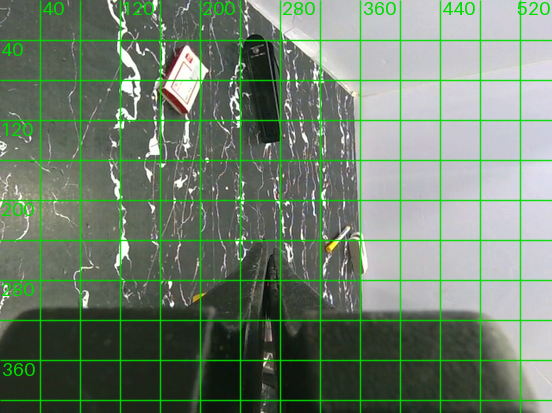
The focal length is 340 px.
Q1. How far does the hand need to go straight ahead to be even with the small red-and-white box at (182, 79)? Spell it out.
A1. Twenty-six centimetres

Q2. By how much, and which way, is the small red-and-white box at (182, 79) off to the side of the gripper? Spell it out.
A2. Left by ten centimetres

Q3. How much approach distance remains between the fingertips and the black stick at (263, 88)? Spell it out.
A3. Thirty-eight centimetres

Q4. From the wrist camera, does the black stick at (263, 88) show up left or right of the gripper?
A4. Left

